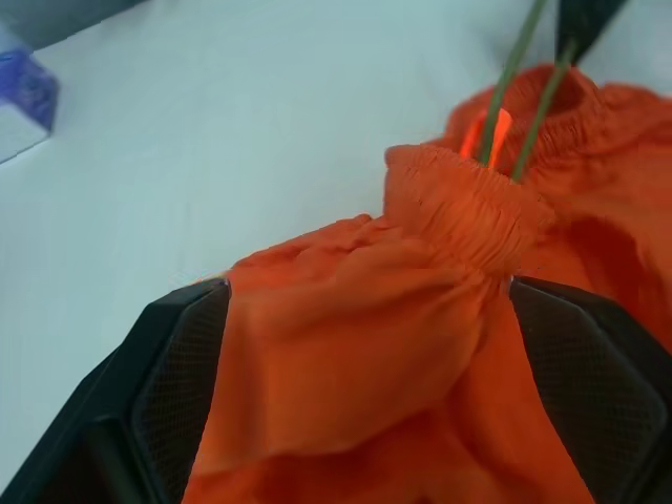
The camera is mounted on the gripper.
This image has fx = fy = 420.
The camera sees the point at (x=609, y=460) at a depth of 3 inches.
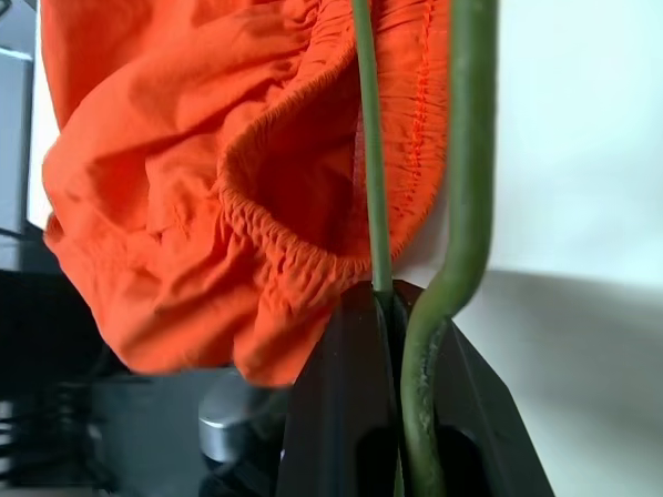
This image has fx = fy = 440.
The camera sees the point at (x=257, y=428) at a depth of 16 inches.
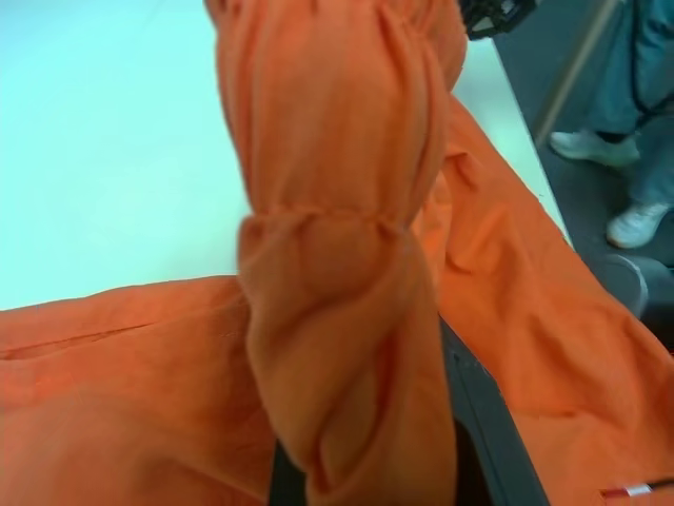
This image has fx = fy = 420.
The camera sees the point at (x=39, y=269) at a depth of 10 inches.
